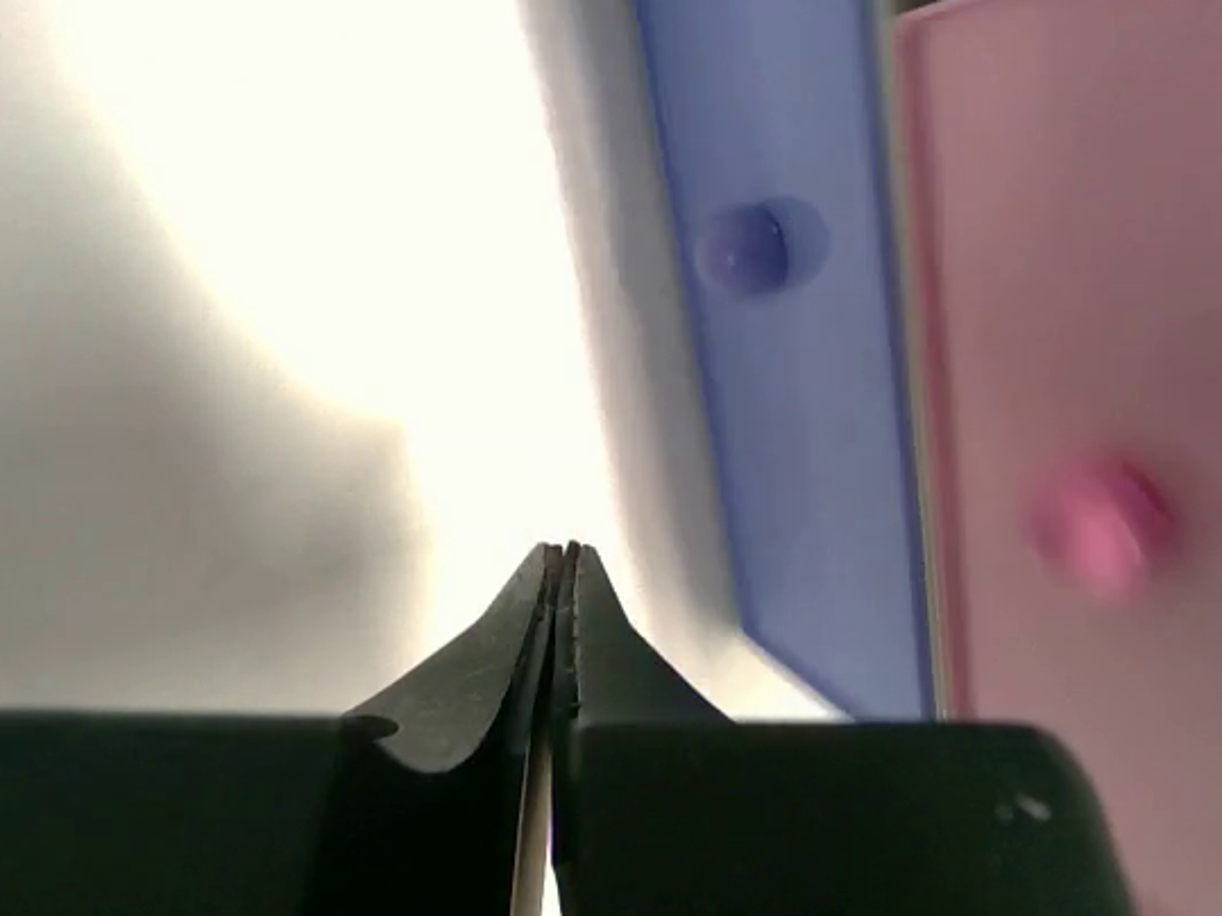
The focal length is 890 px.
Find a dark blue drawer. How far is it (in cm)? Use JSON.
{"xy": [783, 413], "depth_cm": 20.1}
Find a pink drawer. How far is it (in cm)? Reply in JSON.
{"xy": [1102, 250], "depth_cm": 11.4}
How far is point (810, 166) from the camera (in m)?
0.166
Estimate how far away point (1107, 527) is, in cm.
12.4
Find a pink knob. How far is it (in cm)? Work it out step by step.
Position in the image: (1102, 524)
Opposite edges: (1059, 486), (1153, 567)
Size in the image = √((1153 − 1059)² + (567 − 486)²) = 124 px
Physical size ≈ 1.6 cm
Distance from the camera = focal length × physical size / size in the image = 890 × 1.6 / 124 = 11.5 cm
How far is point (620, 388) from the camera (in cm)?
23.2
